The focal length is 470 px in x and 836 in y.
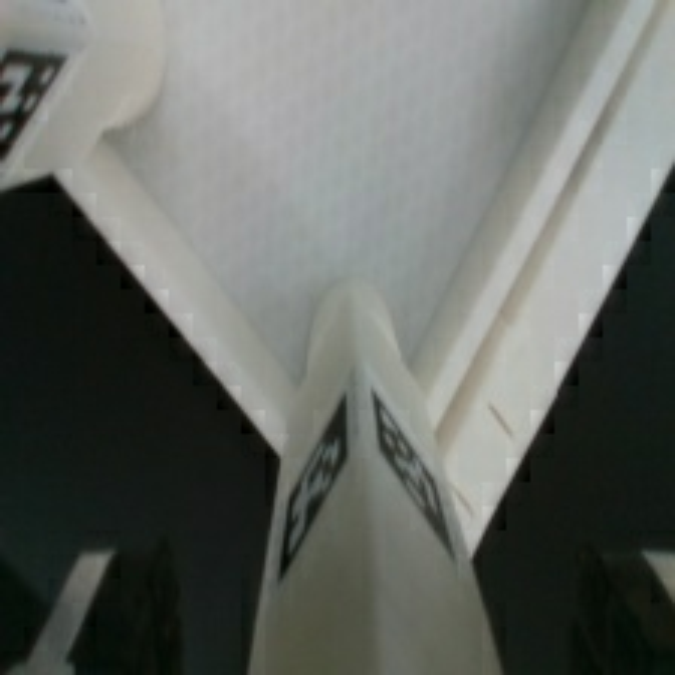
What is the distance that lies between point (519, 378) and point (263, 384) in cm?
8.2

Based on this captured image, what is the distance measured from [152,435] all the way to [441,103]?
0.128 m

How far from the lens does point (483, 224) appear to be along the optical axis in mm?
169

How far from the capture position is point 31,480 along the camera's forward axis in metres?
0.185

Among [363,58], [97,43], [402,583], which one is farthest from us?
[363,58]

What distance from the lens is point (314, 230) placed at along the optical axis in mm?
172

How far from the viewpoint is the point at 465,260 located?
0.171 m

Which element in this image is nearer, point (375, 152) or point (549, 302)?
point (549, 302)

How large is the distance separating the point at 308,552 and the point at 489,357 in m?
0.088

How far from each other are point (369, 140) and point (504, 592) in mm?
118

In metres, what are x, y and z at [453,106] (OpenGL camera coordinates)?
(0.039, 0.044, -0.166)

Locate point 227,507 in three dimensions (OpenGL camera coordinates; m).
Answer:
(-0.046, -0.039, -0.190)

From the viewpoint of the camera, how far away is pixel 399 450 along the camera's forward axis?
0.308 feet

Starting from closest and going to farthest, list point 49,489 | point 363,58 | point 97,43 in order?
point 97,43, point 363,58, point 49,489

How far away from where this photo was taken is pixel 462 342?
0.149 meters

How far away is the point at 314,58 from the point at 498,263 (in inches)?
2.84

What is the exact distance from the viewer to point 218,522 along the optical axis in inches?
7.50

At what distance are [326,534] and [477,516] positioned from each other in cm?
9.3

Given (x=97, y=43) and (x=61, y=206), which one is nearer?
(x=97, y=43)

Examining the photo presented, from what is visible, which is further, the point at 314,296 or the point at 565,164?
the point at 314,296

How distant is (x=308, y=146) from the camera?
0.549 ft

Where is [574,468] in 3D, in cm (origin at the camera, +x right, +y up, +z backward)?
(9.2, -3.1, -19.0)

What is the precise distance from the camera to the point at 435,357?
159mm
